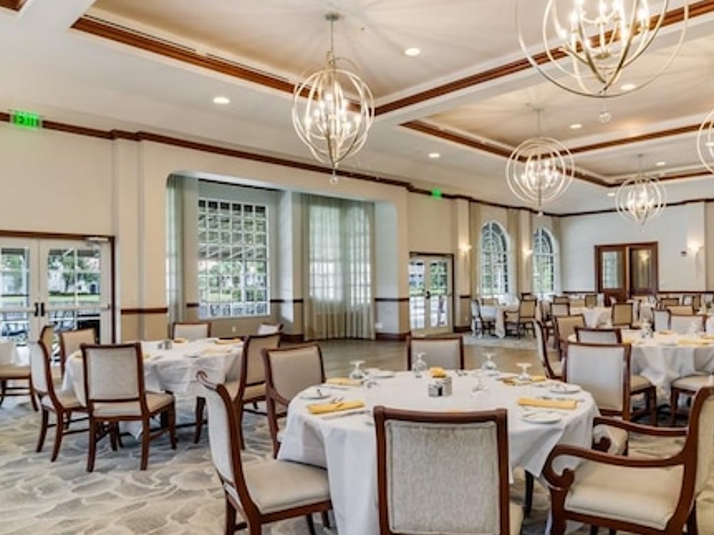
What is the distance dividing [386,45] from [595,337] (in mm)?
3581

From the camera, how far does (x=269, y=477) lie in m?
2.62

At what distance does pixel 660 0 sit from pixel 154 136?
6.91m

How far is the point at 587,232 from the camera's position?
1774 centimetres

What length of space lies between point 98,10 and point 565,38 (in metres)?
4.43

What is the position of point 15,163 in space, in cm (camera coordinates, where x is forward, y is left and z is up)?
(807, 456, 140)

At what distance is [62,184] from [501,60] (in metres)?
6.26

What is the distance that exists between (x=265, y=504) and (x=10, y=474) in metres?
2.88

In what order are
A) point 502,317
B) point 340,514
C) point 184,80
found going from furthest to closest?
point 502,317 > point 184,80 > point 340,514

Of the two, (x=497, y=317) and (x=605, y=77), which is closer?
(x=605, y=77)

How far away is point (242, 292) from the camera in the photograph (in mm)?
12134

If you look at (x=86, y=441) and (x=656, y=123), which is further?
(x=656, y=123)

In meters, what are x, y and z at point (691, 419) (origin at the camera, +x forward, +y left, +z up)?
(2.13, -1.31, -0.60)

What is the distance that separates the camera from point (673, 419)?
15.8ft

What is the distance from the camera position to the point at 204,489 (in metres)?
3.86

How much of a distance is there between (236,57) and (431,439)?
222 inches

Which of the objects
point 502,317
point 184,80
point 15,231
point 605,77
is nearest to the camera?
point 605,77

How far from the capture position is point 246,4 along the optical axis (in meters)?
5.18

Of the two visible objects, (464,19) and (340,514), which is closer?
(340,514)

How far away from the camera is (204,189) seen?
37.3ft

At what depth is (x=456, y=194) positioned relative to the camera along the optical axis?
47.2 feet

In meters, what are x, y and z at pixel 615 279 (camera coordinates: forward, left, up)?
(17.17, -8.04, -0.36)

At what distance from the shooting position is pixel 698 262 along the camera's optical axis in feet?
48.9
